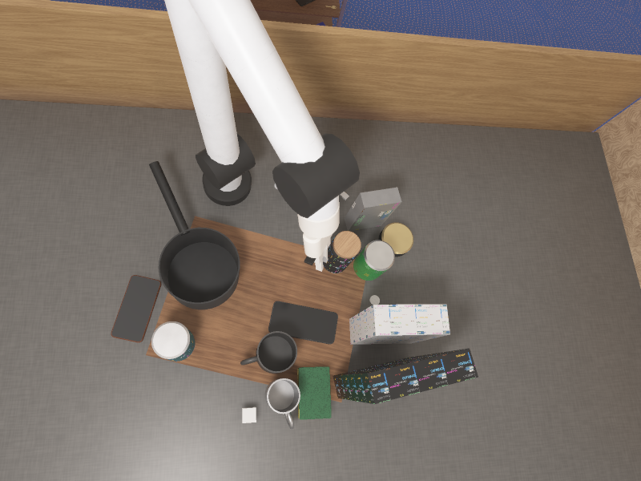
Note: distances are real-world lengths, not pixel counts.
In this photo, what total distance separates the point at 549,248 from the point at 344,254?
64.0 cm

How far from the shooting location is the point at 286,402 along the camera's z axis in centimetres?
97.2

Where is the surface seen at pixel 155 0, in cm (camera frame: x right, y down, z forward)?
(-78.2, -113.5, 207.1)

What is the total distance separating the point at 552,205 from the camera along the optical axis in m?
1.261

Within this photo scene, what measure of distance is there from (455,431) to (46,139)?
1.203m

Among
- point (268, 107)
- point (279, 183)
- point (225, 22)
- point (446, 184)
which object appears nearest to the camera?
point (225, 22)

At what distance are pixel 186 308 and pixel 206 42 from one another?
0.583 m

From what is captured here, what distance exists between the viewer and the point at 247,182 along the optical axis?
1086 millimetres

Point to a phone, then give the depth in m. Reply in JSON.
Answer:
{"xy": [136, 309], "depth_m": 0.977}

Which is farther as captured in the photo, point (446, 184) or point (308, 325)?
point (446, 184)

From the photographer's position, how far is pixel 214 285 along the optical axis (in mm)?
1024

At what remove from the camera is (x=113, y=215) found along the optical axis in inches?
40.95

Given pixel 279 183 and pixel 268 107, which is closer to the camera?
pixel 268 107

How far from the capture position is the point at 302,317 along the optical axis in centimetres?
103.1

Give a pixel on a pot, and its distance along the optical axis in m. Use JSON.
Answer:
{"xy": [195, 259], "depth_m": 1.035}

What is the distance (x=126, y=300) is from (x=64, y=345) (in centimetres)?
15.2

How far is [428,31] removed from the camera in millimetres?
2300

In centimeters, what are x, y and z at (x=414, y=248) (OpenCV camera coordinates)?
(24.6, 2.0, 114.6)

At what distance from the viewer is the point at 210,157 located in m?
0.940

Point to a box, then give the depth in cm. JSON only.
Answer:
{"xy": [405, 377], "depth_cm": 73.9}
